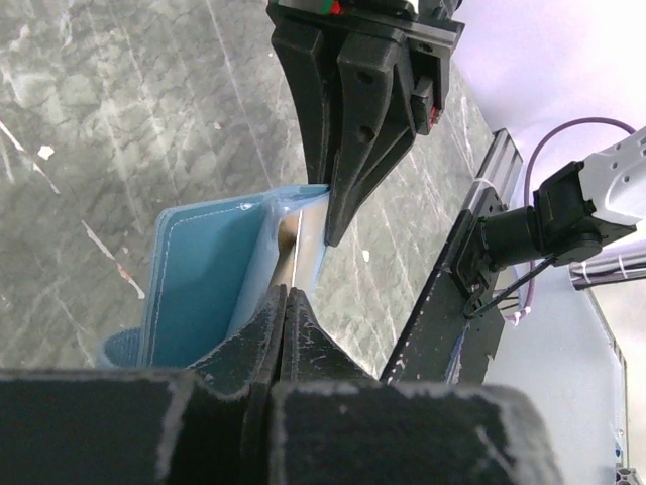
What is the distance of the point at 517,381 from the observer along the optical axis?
1.688 ft

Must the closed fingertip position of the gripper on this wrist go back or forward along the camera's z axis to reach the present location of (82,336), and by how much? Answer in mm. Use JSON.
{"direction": "forward", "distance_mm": 50}

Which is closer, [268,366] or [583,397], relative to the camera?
[268,366]

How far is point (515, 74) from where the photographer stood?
68.2 centimetres

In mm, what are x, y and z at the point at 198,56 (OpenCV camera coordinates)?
(-86, -128, 296)

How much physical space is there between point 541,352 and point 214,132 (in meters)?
0.526

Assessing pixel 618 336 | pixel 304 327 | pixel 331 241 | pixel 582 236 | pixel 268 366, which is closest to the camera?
pixel 268 366

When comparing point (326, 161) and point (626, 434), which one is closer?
point (326, 161)

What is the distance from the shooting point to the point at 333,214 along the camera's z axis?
0.237 metres

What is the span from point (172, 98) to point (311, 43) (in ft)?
0.438

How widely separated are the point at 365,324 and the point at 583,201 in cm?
25.4

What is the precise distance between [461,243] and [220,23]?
33.7 centimetres

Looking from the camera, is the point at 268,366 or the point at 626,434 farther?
the point at 626,434

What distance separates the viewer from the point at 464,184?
0.560 meters

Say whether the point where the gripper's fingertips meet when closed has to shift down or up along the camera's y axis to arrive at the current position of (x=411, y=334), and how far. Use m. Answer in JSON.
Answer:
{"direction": "down", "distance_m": 0.063}

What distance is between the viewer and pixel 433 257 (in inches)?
17.90

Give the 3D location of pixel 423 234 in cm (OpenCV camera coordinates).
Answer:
(10.2, -0.8, 45.0)

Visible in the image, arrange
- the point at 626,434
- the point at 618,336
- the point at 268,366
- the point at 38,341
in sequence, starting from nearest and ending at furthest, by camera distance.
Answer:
the point at 268,366 < the point at 38,341 < the point at 626,434 < the point at 618,336

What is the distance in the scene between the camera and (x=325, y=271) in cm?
33.1

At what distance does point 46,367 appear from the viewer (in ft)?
0.609

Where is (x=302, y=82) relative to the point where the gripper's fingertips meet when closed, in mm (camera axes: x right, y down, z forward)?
(2, -90, 45)

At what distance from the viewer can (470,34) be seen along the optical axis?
0.676m

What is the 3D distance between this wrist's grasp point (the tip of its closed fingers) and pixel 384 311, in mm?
233

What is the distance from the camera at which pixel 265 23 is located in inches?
14.09

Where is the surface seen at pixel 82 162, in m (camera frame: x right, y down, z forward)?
(-0.125, -0.041, 0.220)

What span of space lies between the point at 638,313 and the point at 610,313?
53 millimetres

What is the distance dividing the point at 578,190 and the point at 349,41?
0.357m
